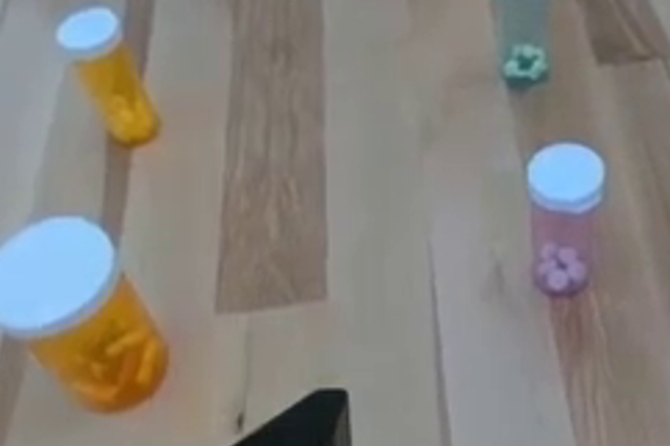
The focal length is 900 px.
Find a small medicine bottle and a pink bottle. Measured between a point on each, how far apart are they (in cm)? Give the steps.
Small medicine bottle: at (62, 300), depth ≈ 29.1 cm
Pink bottle: at (566, 170), depth ≈ 31.3 cm
Offset in the image plane ≈ 17.2 cm
Depth offset = 31.3 - 29.1 = 2.2 cm
Distance = √(offset in the image plane² + depth offset²) = √(17.2² + 2.2²) = 17.3 cm
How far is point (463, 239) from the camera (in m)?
0.376
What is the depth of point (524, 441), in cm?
32.2
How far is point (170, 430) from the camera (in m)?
0.335
